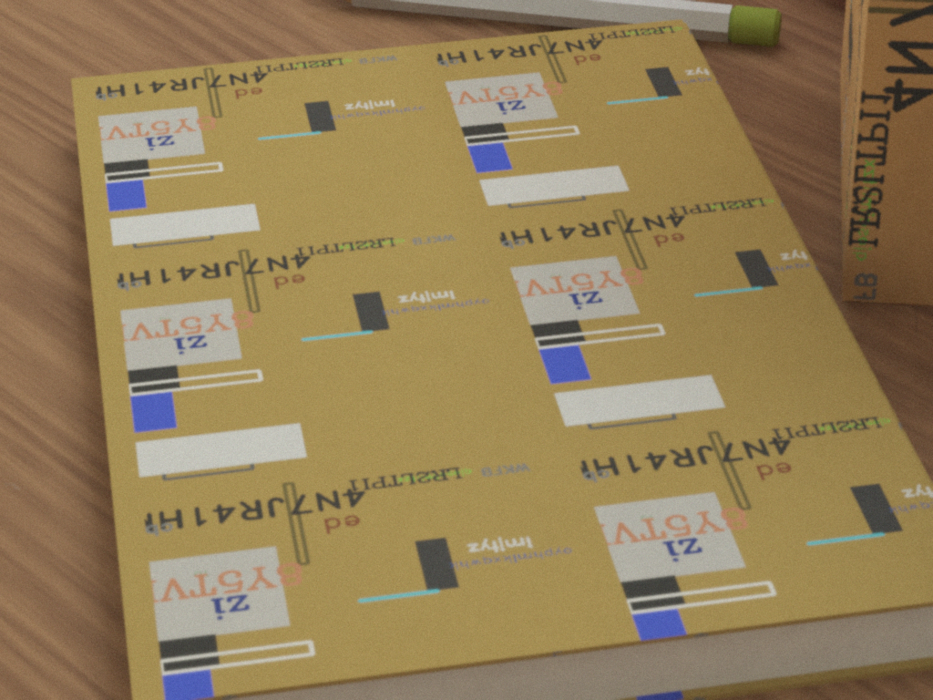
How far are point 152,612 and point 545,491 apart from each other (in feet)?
0.23

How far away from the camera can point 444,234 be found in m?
0.50

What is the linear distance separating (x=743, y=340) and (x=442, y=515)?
0.07m

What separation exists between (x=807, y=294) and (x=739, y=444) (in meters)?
0.05

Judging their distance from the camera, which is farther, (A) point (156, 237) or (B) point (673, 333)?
(A) point (156, 237)

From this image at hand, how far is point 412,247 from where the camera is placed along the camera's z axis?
493 millimetres

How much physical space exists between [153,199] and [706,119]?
0.390 ft

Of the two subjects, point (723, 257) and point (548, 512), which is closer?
point (548, 512)

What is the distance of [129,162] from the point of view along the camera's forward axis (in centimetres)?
52.2

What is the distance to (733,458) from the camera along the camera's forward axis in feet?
1.43

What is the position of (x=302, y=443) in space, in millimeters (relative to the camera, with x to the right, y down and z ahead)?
(-29, 17, 442)

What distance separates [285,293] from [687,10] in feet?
0.51

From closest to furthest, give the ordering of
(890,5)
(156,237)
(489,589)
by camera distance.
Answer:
1. (489,589)
2. (890,5)
3. (156,237)

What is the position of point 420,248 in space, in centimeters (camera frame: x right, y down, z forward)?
(-0.9, -2.0, 49.3)

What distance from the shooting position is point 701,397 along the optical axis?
0.45 meters

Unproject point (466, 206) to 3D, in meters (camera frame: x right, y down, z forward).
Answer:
(0.000, -0.029, 0.506)

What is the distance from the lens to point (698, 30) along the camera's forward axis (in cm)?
58.9

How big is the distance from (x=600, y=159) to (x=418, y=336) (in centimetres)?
7.4

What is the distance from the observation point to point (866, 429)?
1.452 feet

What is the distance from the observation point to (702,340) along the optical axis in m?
0.47

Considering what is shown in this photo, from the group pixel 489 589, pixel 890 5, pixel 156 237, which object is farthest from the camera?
pixel 156 237

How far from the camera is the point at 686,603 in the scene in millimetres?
405
